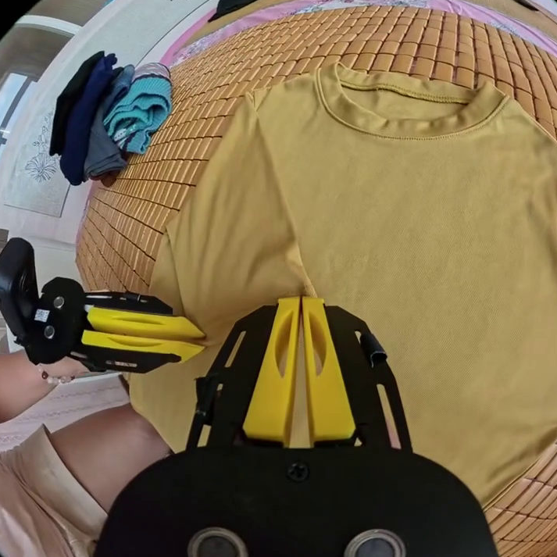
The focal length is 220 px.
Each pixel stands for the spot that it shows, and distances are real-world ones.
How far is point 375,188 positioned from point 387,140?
0.200ft

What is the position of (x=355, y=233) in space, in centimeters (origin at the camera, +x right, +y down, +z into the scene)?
(6.8, -4.1, 18.8)

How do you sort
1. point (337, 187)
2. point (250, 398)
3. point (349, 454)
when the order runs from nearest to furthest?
1. point (349, 454)
2. point (250, 398)
3. point (337, 187)

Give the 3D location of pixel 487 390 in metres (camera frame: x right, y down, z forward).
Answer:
(0.165, 0.085, 0.107)

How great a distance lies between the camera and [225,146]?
0.300m

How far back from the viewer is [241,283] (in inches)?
9.58

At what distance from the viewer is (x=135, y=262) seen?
389mm

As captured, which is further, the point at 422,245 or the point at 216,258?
the point at 216,258

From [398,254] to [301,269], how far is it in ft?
0.294

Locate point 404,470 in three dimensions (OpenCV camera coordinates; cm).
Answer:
(3.0, 4.7, 3.5)

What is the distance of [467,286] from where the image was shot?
0.433ft

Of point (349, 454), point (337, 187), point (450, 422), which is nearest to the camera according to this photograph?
point (349, 454)

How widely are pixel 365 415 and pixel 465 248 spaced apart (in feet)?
0.537

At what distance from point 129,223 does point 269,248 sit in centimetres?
40.3

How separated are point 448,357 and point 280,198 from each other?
22.4 centimetres

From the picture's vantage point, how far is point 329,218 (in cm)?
20.3

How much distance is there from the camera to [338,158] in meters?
0.206

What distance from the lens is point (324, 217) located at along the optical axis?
205 millimetres

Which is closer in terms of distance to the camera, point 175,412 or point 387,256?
point 387,256

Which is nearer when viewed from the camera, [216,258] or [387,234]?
[387,234]

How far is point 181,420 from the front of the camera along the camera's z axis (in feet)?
0.894

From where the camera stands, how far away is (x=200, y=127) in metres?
0.349

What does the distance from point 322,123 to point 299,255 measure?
6.51 inches
